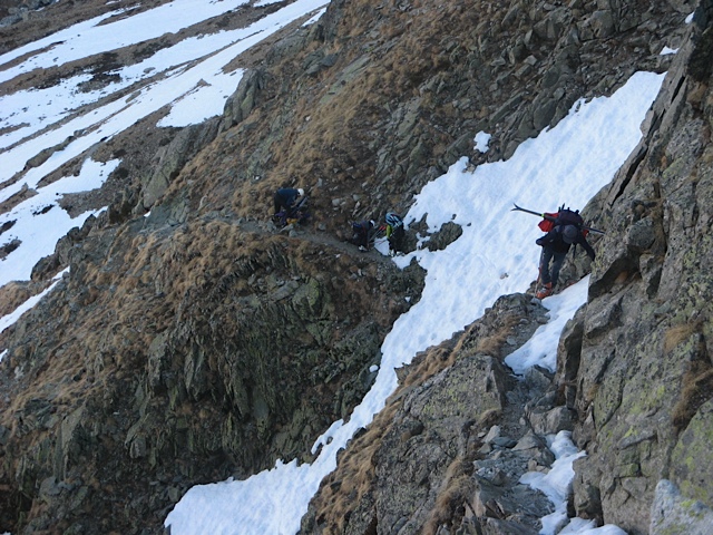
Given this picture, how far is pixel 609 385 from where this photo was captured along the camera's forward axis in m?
8.48

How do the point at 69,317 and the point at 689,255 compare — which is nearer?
the point at 689,255

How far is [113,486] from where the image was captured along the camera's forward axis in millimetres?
18750

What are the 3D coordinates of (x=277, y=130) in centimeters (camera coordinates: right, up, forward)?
(-367, 638, 2736)

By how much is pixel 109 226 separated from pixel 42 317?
6.71 metres

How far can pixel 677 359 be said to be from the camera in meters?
7.29

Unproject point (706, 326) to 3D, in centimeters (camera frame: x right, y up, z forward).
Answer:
(428, -72, 716)

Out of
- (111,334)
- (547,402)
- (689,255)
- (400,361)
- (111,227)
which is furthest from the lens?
(111,227)

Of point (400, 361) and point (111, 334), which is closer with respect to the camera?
point (400, 361)

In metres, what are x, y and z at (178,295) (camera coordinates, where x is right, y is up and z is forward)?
(-6.45, -1.03, 21.25)

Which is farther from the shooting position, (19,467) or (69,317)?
(69,317)

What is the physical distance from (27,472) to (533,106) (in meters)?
21.5

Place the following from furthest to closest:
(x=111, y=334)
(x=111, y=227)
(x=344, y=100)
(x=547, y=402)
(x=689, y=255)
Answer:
(x=111, y=227), (x=344, y=100), (x=111, y=334), (x=547, y=402), (x=689, y=255)

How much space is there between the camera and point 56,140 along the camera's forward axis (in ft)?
156

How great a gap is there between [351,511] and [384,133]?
1565cm

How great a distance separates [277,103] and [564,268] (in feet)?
62.9

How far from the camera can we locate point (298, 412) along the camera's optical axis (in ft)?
61.5

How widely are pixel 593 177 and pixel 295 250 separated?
1002 cm

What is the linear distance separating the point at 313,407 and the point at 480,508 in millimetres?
10863

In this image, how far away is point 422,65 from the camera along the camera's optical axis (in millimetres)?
24562

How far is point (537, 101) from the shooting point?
21.2 metres

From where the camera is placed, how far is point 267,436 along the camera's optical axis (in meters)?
18.9

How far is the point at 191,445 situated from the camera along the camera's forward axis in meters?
19.1
